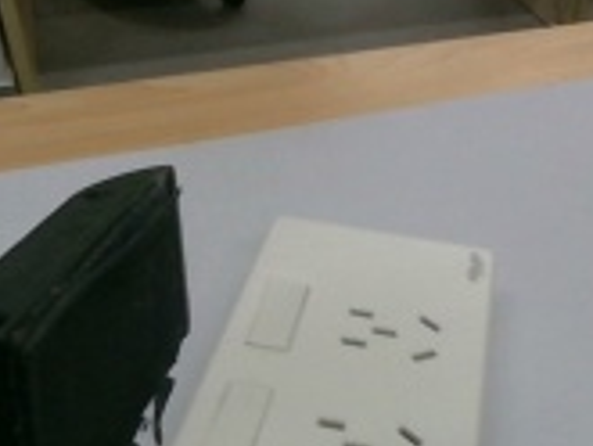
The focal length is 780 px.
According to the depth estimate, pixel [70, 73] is 161.3 centimeters from the camera.
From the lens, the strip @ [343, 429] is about 23.3 centimeters away.
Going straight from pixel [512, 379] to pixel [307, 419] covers 8.3 centimeters.
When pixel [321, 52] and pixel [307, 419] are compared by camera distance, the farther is pixel [321, 52].
